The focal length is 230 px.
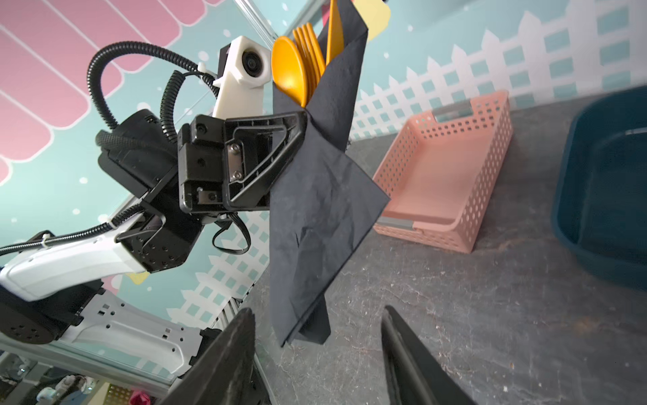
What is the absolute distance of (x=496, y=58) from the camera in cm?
46.7

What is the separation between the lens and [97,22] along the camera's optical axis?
58.0 centimetres

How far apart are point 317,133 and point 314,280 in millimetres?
77

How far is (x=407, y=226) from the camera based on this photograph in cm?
37.2

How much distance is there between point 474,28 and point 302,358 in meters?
0.71

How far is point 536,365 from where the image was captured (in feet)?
0.81

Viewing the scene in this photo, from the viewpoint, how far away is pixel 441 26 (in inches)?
19.02

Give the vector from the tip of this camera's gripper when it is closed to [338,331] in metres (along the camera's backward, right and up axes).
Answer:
(-0.336, 0.040, -0.194)

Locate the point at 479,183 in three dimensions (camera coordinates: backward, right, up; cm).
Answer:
(-35.1, 25.2, 1.6)

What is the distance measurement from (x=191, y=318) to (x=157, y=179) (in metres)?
0.68

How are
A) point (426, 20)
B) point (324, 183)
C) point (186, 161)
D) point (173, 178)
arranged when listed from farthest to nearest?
point (426, 20) > point (173, 178) > point (186, 161) > point (324, 183)

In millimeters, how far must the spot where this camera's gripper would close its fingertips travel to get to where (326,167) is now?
70

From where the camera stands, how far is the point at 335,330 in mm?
436

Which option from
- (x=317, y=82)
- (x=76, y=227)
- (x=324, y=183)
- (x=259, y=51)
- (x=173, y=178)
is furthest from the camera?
(x=76, y=227)

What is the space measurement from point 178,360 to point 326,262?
17.78 inches

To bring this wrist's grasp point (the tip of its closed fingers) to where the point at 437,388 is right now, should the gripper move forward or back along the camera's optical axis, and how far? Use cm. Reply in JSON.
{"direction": "back", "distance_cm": 3.7}

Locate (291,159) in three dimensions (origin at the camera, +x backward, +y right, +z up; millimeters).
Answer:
(-148, -17, 21)

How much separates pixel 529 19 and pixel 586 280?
0.41 m

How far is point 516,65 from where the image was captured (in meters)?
0.46

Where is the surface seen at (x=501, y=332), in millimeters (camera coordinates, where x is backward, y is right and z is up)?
(-280, 228, -160)

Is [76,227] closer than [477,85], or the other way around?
[477,85]

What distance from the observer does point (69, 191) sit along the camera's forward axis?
1.873 feet

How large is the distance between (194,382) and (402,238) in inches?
17.57

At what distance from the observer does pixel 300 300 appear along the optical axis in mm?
126

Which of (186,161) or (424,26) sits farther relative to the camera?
(424,26)

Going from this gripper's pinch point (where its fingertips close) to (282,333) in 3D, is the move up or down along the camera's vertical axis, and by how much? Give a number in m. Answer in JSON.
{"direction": "down", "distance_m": 0.026}
